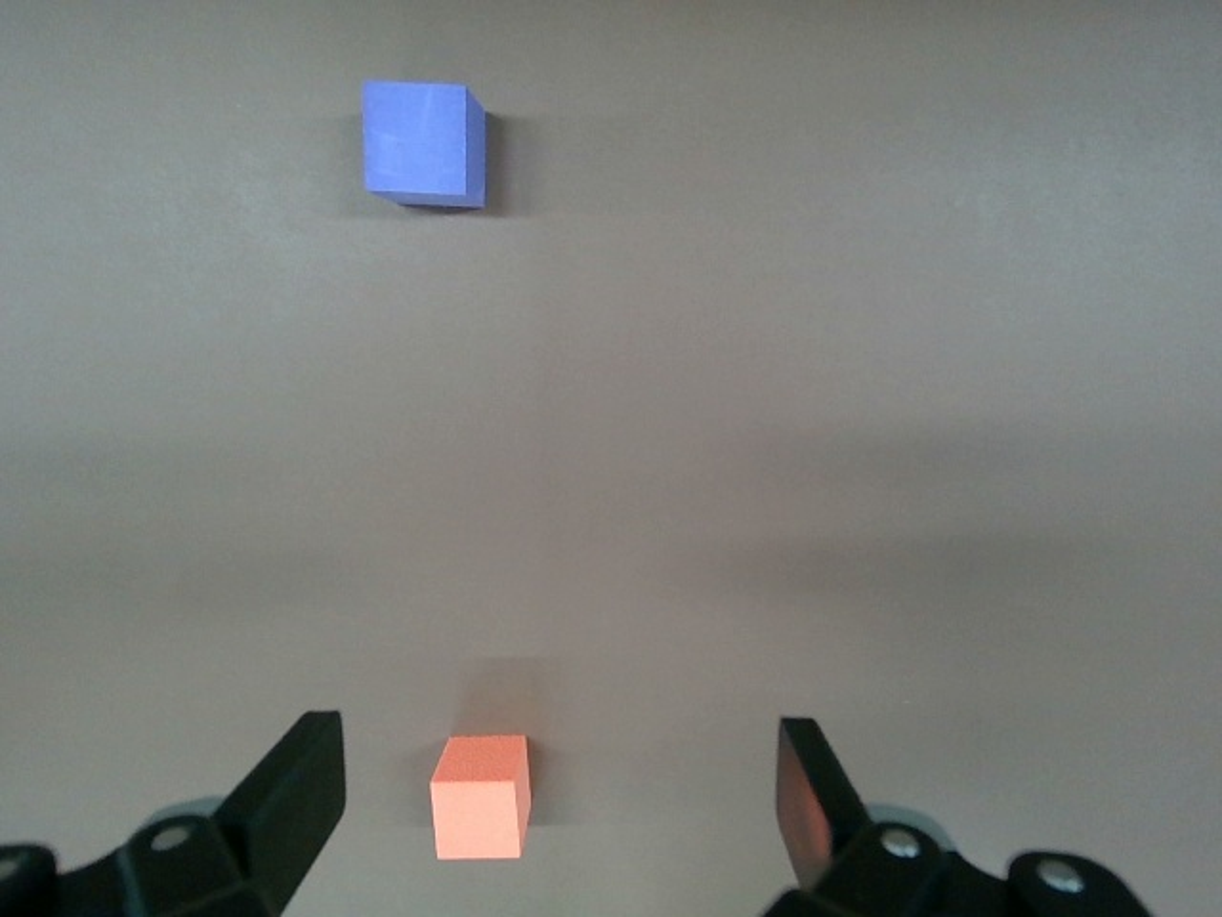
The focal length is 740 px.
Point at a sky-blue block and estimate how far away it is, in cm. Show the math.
Pixel: (426, 138)
Edge pixels: (365, 144), (484, 144)
Apparent size = 484 − 365 = 119 px
Actual size ≈ 6.8 cm
Depth = focal length × actual size / apparent size = 740 × 6.8 / 119 = 42.3 cm
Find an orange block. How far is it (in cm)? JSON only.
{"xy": [482, 778], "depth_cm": 52.2}
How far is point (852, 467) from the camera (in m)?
0.519
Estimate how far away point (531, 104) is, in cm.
46.9
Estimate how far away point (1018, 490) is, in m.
0.522
